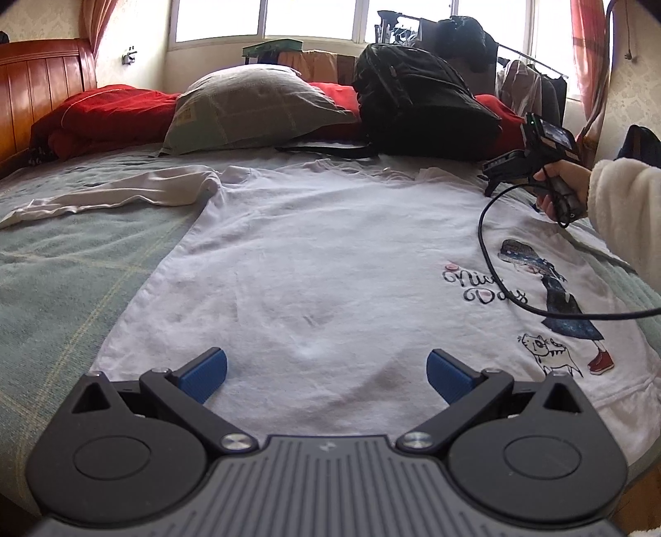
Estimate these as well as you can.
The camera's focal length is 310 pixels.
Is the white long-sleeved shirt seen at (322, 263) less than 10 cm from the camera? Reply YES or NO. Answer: NO
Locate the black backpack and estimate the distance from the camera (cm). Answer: (417, 108), 54.5 cm
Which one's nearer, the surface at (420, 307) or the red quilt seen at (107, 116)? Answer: the surface at (420, 307)
